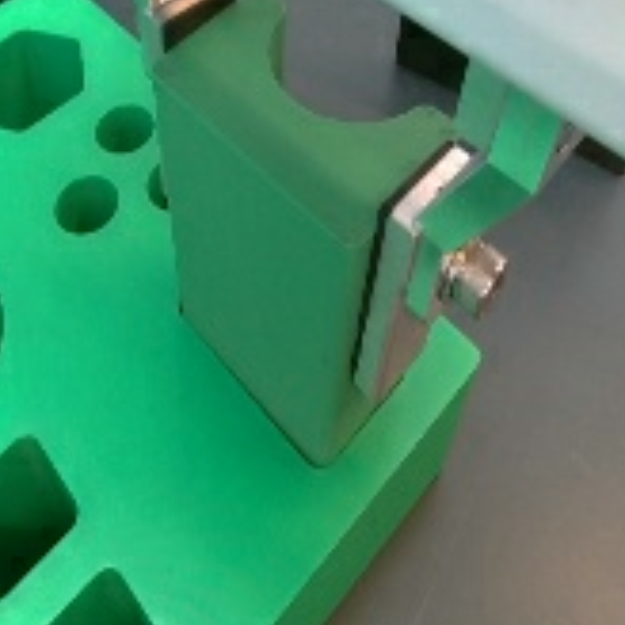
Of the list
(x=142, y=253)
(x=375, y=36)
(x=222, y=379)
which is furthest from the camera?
(x=375, y=36)

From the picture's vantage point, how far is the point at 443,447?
7.81 inches

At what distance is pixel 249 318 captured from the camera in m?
0.147

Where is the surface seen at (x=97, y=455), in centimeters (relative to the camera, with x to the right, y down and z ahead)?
(-5.8, 2.9, 15.4)

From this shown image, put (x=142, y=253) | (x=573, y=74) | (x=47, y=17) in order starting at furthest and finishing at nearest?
(x=47, y=17), (x=142, y=253), (x=573, y=74)

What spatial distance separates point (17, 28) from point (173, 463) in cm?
17.8

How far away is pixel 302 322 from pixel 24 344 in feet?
0.303

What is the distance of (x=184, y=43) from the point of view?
139mm

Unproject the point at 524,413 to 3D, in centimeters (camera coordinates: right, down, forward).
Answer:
(7.8, 2.9, 23.0)

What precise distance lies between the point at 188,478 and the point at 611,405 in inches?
6.51

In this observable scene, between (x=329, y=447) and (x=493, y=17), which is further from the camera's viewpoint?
(x=329, y=447)

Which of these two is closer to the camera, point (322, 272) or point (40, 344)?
point (322, 272)

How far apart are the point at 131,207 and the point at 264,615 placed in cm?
11.4

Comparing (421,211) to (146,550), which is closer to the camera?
(421,211)

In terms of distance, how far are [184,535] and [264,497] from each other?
2.2 centimetres

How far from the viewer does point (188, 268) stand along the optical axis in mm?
161

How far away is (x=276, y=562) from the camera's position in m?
0.144

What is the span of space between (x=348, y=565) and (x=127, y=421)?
70mm

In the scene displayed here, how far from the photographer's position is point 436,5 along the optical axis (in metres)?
0.076

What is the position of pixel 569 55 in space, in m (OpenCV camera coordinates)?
(0.027, -0.020, 0.068)

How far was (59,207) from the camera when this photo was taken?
201mm

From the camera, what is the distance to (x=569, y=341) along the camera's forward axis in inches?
9.78

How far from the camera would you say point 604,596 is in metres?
0.197
